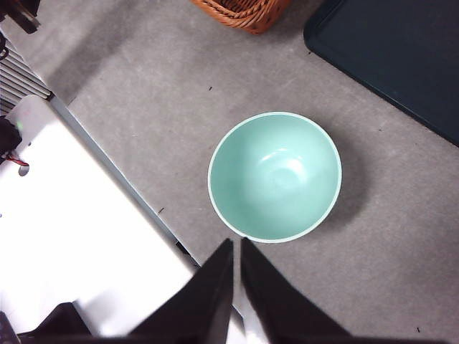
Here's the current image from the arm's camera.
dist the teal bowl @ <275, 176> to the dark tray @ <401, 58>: 175 mm
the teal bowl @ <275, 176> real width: 123 mm
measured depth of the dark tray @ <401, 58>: 329 mm
